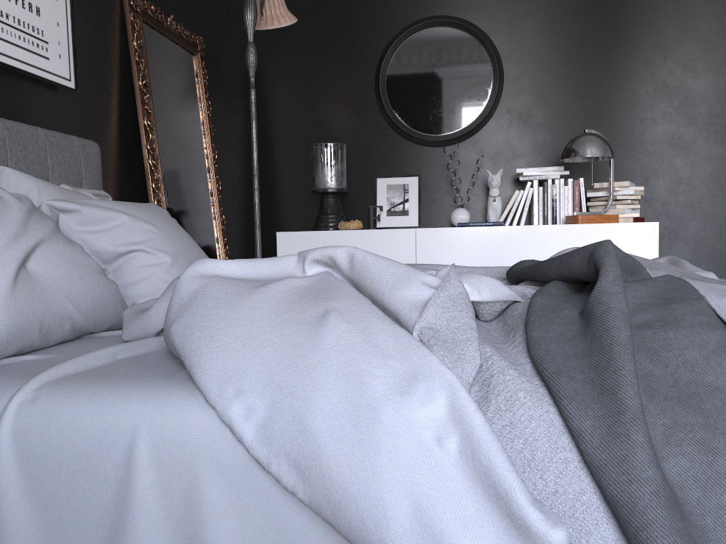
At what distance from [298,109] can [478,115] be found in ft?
4.39

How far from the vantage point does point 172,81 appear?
3.91 metres

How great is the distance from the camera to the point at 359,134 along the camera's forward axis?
16.0 feet

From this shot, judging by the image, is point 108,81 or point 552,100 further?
point 552,100

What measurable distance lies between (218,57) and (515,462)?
4.48 m

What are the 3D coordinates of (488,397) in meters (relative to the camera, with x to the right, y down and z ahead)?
(0.19, 0.20, 1.01)

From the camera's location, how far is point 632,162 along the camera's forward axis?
4.59 meters

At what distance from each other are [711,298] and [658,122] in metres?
3.85

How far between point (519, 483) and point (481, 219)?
4023 millimetres

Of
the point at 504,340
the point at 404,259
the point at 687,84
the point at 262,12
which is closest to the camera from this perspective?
the point at 504,340

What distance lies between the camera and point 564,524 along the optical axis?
0.87 meters

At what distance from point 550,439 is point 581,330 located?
0.23m

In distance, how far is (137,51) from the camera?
3483mm

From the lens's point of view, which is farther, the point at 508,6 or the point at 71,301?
the point at 508,6

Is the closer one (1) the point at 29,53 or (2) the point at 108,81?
(1) the point at 29,53

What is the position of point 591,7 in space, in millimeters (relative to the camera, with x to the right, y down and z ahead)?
(1582, -1834, 4575)

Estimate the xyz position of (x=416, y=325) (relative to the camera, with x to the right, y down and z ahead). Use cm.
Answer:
(9, 9, 114)

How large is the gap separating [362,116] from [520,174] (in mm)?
1254

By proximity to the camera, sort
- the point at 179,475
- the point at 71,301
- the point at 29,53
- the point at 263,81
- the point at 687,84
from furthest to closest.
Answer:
the point at 263,81, the point at 687,84, the point at 29,53, the point at 71,301, the point at 179,475

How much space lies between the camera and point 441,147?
4.79 meters

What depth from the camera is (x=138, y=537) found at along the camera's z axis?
1088 millimetres

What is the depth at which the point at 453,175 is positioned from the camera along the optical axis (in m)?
4.78

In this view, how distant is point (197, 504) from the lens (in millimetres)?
1078
